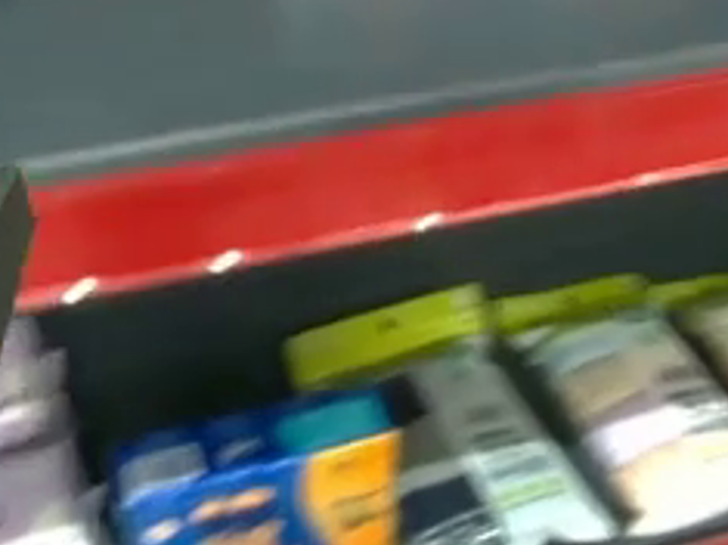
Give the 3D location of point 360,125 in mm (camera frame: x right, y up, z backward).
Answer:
(-1, 54, -372)

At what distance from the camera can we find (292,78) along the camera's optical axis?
387mm

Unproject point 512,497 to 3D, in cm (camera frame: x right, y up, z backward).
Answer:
(10.4, -15.7, -70.7)

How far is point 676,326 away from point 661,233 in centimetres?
8.9

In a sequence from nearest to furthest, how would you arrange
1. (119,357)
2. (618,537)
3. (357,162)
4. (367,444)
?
(357,162)
(367,444)
(618,537)
(119,357)

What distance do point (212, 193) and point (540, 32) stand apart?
0.495 ft

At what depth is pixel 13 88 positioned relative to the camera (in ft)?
1.270

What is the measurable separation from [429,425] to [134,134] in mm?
444

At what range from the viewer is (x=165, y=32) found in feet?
1.357

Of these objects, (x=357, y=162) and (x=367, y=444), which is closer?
(x=357, y=162)

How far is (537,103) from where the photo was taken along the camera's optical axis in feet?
1.264

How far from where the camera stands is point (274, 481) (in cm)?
61.1

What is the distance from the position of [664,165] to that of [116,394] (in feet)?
1.824

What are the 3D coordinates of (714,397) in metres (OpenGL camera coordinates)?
(0.274, -0.099, -0.792)

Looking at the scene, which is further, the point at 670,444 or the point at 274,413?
the point at 670,444

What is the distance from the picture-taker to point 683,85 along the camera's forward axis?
39.8cm

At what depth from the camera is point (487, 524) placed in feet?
2.271

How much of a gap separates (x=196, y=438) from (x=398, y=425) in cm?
19.0

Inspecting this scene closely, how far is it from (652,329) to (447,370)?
18.2cm

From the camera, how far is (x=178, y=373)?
84.3 cm

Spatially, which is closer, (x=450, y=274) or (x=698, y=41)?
(x=698, y=41)

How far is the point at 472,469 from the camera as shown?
0.722m

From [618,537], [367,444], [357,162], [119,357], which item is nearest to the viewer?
[357,162]
